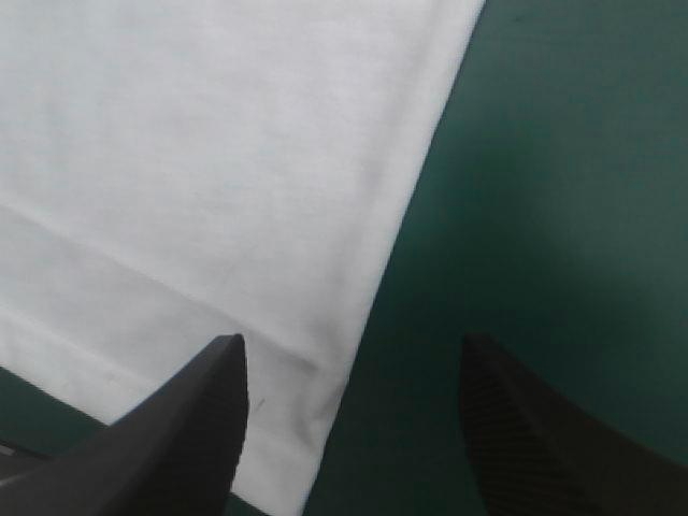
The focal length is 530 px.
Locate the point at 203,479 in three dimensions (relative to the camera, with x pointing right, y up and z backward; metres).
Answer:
(-0.024, -0.042, -0.092)

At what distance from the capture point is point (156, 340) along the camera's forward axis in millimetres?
179

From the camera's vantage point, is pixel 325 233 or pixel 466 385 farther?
pixel 325 233

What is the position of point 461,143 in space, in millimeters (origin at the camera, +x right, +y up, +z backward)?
(33, 24, -145)

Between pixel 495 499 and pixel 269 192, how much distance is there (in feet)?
0.330

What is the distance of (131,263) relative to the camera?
17.7 centimetres

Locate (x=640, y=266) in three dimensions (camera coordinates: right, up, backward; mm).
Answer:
(77, -9, -138)

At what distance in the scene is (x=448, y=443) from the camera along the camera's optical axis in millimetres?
158

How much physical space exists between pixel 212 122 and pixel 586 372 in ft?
0.422

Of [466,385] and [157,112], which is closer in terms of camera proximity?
[466,385]

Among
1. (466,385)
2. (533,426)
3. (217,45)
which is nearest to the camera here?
(533,426)

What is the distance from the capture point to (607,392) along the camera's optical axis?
145 millimetres

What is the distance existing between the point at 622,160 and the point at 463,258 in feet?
0.155

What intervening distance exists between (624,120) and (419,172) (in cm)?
5.3

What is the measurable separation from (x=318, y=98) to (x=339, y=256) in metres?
0.046

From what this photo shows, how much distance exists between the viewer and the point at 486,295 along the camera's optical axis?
0.150 meters

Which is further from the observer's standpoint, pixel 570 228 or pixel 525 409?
pixel 570 228

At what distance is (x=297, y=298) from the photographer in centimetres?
16.4

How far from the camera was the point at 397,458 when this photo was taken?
16.2 cm

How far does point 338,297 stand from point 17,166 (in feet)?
0.391

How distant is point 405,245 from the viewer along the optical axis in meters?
0.154

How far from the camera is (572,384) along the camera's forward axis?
0.147 metres

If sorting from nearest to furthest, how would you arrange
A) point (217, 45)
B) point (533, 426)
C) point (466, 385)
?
point (533, 426) < point (466, 385) < point (217, 45)
